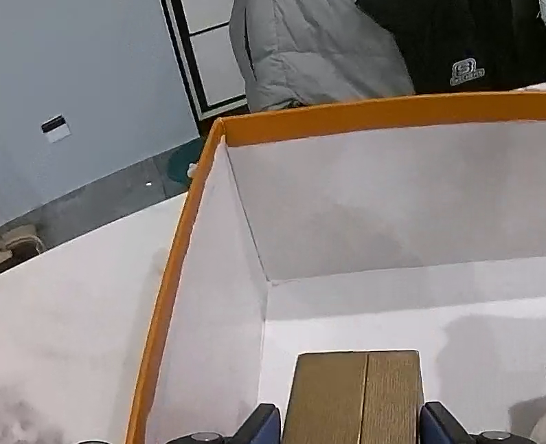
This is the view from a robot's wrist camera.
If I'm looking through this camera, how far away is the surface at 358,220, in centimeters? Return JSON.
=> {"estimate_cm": 27.9}
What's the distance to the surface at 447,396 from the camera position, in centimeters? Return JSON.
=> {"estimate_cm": 23.5}
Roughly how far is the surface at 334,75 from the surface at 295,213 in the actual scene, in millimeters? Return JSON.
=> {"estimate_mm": 553}
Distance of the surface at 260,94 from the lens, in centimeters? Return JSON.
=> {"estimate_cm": 80.9}
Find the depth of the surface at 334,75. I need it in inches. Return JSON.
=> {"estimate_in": 30.6}
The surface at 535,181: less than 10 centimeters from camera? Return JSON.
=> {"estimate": false}
